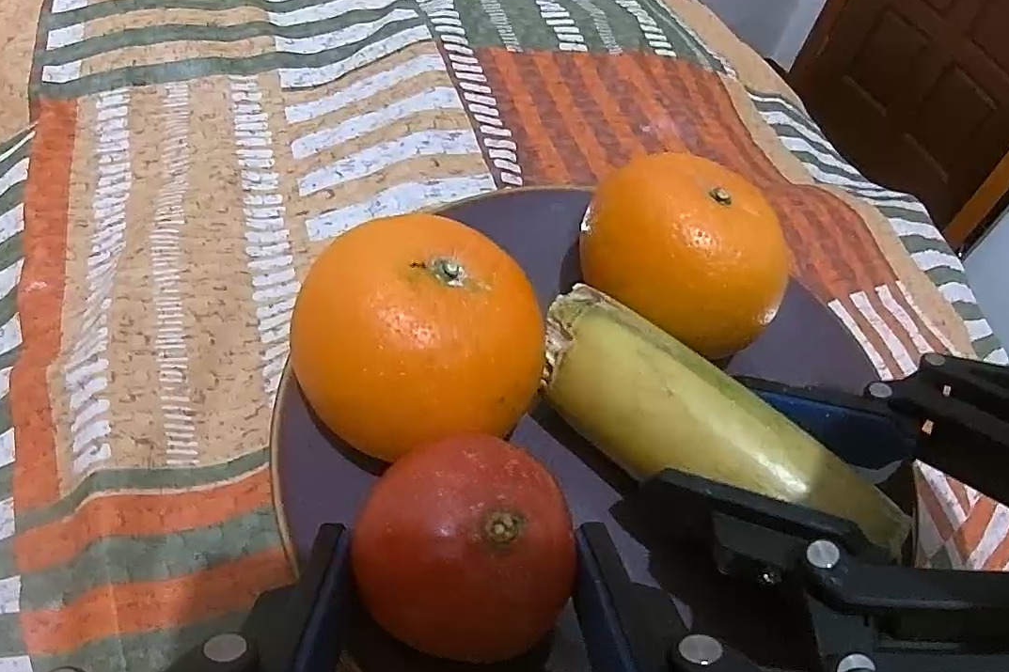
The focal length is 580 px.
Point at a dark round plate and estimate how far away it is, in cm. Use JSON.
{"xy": [822, 359], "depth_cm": 17.7}
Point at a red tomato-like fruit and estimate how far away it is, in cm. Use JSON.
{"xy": [465, 547], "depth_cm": 9.7}
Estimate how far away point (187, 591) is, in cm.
12.2
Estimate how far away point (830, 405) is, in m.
0.13
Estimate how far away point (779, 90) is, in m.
0.35
